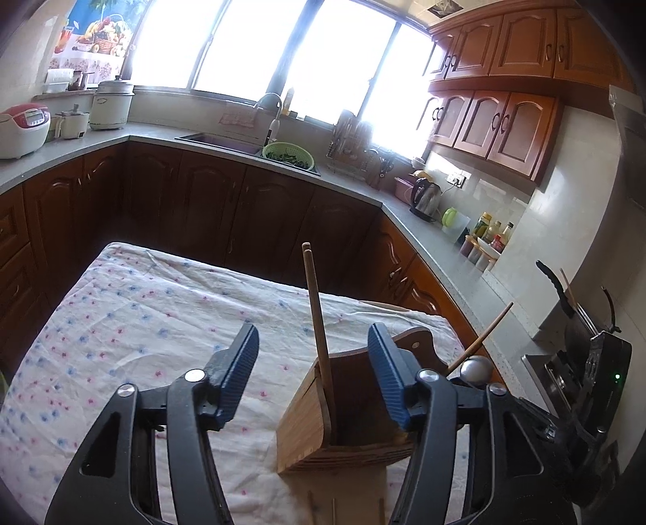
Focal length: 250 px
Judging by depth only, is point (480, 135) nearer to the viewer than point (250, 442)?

no

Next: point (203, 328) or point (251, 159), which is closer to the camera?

point (203, 328)

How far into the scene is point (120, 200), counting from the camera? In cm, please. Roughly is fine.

108

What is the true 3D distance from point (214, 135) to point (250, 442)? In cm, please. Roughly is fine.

171

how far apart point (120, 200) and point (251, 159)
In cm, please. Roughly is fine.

81

